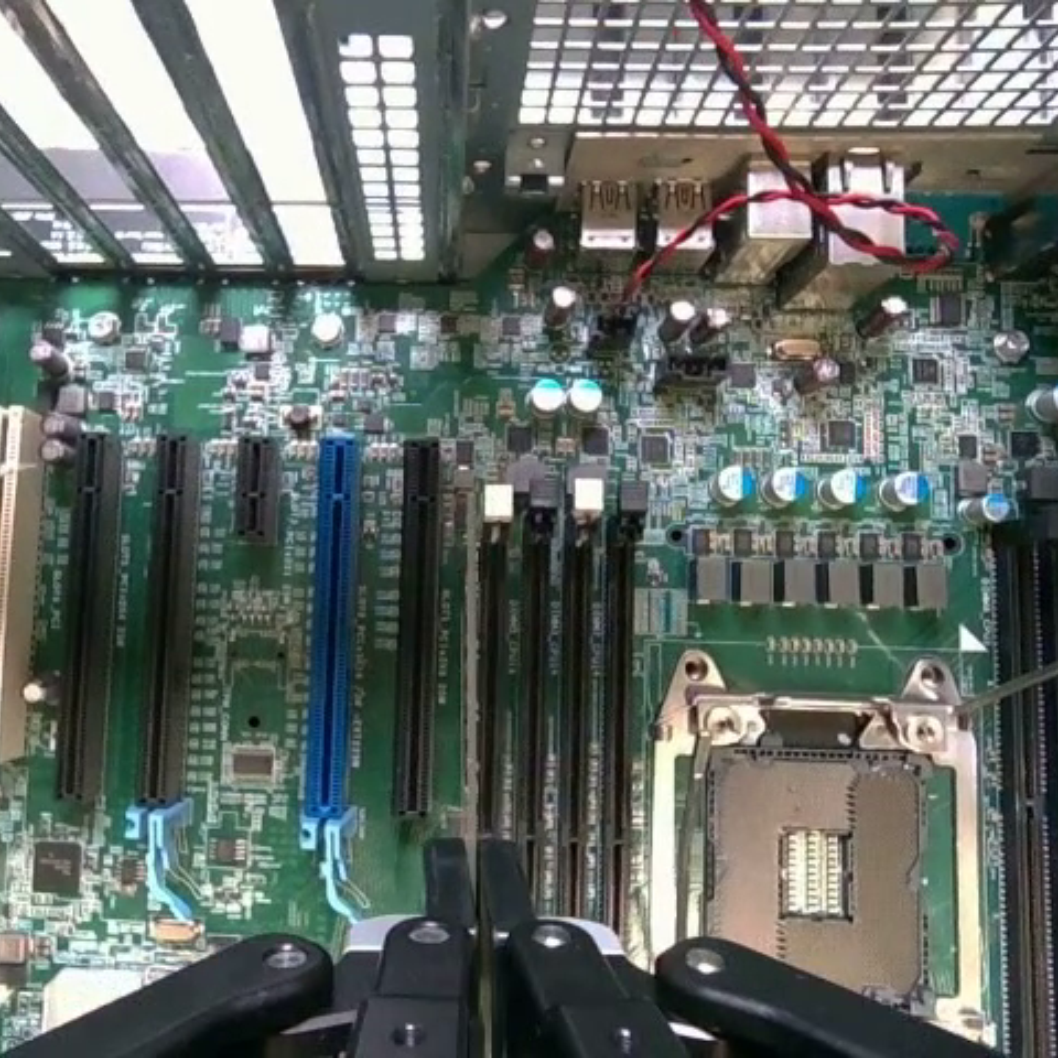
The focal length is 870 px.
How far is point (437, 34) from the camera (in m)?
0.128
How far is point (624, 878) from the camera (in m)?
0.205
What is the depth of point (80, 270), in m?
0.223
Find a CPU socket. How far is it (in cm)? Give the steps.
Location: (810, 849)
Edges: (653, 838), (979, 850)
Apparent span = sqrt((979 - 653)^2 + (850 - 838)^2) = 326 px
Physical span ≈ 7.7 cm
Distance = focal length * physical span / apparent span = 870 * 7.7 / 326 = 20.5 cm
